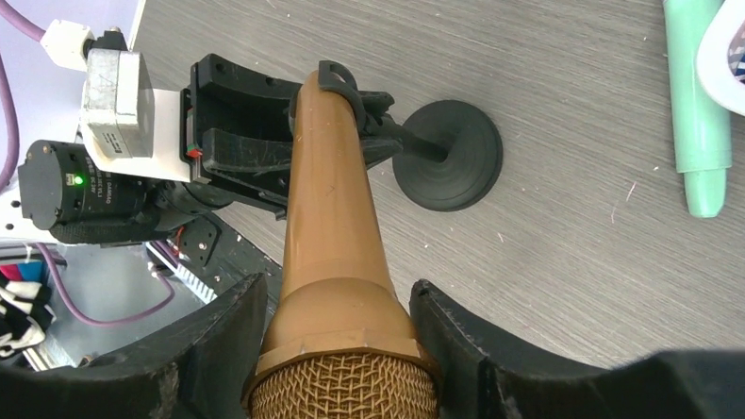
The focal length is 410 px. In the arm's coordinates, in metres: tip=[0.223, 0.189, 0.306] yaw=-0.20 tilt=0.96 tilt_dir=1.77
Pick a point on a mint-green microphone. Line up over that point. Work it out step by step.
Mint-green microphone: pixel (701, 118)
Going straight down, the gripper lands at: (485, 242)
Gap right in the image ~ 0.158 m
Gap up in the image ~ 0.095 m
Image right, in the arm's axes = (cos(yaw), sin(yaw)) = (cos(-0.20), sin(-0.20)) = (0.980, -0.199)
Image up, in the arm's axes = (-sin(yaw), cos(yaw)) = (0.199, 0.980)
Move = gap right * image right + gap up * image up = 0.158 * (0.980, -0.199) + 0.095 * (0.199, 0.980) = (0.174, 0.062) m
Target = tip + move = (0.223, 0.189) + (0.174, 0.062) = (0.397, 0.251) m
Length of the move = sqrt(0.174**2 + 0.062**2) = 0.185 m
Lined up before moving (within 0.02 m)? 0.185 >= 0.02, so no
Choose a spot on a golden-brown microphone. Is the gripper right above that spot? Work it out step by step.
Golden-brown microphone: pixel (339, 395)
Going straight down, the gripper lands at: (485, 242)
Gap right in the image ~ 0.036 m, after correcting for the viewing angle (in raw pixels, the point is left of the landing spot)
Gap up in the image ~ -0.012 m
Image right, in the arm's axes = (cos(yaw), sin(yaw)) = (cos(-0.20), sin(-0.20)) = (0.980, -0.199)
Image up, in the arm's axes = (-sin(yaw), cos(yaw)) = (0.199, 0.980)
Move = gap right * image right + gap up * image up = 0.036 * (0.980, -0.199) + (-0.012) * (0.199, 0.980) = (0.033, -0.019) m
Target = tip + move = (0.223, 0.189) + (0.033, -0.019) = (0.256, 0.170) m
Length of the move = sqrt(0.033**2 + (-0.019)**2) = 0.038 m
Lined up (within 0.02 m)? 0.038 >= 0.02, so no
